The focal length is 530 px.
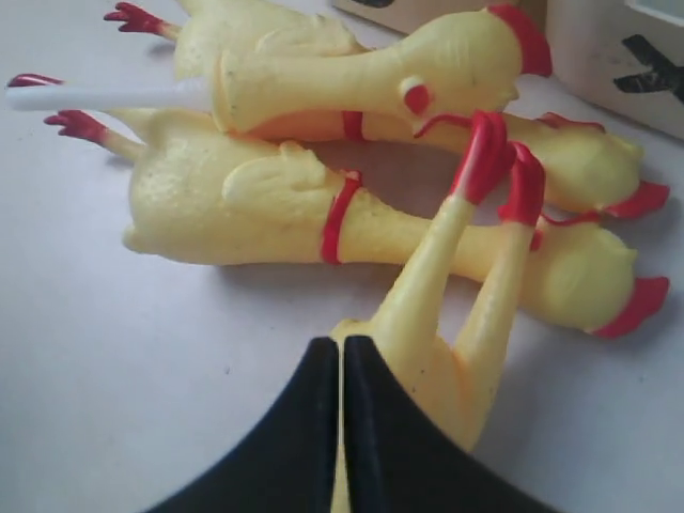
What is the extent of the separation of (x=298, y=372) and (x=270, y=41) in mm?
217

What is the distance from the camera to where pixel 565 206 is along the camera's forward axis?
263mm

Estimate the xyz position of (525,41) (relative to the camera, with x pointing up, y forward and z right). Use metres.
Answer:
(0.090, 0.248, 0.087)

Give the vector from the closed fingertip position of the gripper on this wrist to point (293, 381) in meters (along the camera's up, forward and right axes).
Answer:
(0.005, -0.025, -0.008)

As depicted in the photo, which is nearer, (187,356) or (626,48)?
(626,48)

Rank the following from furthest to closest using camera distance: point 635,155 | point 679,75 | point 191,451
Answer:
point 191,451 > point 635,155 > point 679,75

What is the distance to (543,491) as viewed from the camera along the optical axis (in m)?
0.250

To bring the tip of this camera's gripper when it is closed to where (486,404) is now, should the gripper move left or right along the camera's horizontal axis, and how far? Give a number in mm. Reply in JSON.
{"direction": "right", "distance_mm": 66}

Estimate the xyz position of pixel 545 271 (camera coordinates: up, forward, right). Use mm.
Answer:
(-18, 248, 96)

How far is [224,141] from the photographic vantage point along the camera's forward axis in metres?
0.262

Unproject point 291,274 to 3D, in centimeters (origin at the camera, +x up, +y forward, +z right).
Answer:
(-2.4, 31.7, -2.9)

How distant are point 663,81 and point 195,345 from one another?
0.283 metres

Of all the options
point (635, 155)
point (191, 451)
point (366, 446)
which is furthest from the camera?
point (191, 451)

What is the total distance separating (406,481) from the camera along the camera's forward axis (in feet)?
0.212

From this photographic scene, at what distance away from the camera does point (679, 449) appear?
0.241 meters

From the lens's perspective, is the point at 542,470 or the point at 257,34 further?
the point at 257,34

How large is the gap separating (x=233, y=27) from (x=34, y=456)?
280 millimetres

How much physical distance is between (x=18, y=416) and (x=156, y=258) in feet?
0.423

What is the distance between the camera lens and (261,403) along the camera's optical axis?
0.973 feet

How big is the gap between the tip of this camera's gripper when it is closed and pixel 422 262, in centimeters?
9.6

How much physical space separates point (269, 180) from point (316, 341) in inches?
5.96

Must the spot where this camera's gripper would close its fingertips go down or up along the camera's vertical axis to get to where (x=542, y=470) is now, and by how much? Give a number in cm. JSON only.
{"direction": "down", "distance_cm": 8.1}

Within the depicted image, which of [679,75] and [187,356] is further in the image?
[187,356]

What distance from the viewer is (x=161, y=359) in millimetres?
321

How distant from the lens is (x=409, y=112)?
25.7 cm

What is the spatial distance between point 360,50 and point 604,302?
0.557 feet

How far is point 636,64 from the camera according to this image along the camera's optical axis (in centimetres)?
24.6
